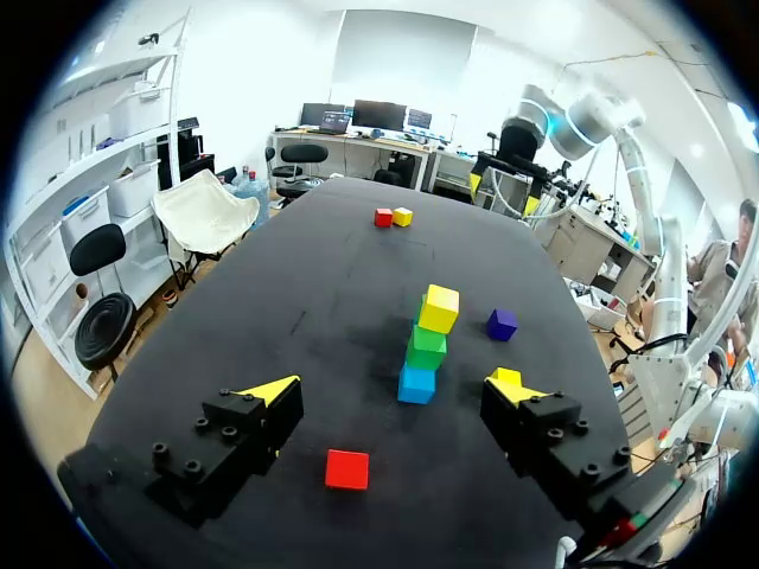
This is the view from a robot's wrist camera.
- Which horizontal direction does the red cube at (346, 467) take toward the purple cube at (502, 323) in this image, right or left?
- Right
- Given a 8.2 cm finger opening, is the green cube at (425, 352) too wide?
- No
- The red cube at (346, 467) is fixed. To meet it, should the yellow cube at (439, 314) go farther from the camera or closer to the camera? Reply with one of those two words.
- Closer
